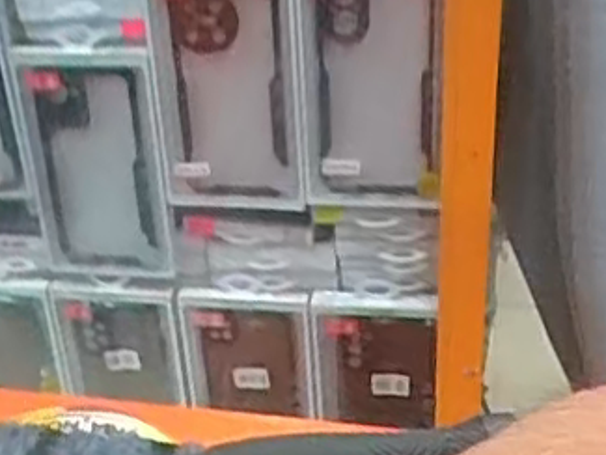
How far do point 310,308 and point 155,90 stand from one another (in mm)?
214

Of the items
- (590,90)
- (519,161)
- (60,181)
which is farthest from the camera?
(519,161)

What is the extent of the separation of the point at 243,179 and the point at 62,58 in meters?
0.16

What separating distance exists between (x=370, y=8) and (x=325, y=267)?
22.4 cm

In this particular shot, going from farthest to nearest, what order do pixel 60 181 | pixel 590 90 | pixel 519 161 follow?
pixel 519 161 → pixel 60 181 → pixel 590 90

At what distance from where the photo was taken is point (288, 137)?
0.78m

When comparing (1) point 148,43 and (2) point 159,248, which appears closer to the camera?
(1) point 148,43

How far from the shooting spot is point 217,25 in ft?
2.41

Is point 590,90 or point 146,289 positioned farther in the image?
point 146,289

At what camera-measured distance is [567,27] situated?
0.70 m

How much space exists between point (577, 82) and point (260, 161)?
233 millimetres

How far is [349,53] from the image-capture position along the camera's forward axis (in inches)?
29.17

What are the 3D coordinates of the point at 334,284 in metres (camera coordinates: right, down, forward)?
(0.026, 0.046, 0.868)

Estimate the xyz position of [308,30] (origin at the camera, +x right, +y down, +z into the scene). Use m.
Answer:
(0.004, -0.134, 0.732)

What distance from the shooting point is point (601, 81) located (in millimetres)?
696

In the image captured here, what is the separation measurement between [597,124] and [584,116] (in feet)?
0.07

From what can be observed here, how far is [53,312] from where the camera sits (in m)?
0.90

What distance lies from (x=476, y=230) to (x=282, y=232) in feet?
0.94

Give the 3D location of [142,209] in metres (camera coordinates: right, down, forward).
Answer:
(-0.126, -0.014, 0.835)

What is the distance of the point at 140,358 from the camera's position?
90.3cm

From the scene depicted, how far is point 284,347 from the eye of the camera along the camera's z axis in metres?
0.88

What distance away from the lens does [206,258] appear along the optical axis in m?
0.86

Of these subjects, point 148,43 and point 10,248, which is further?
point 10,248
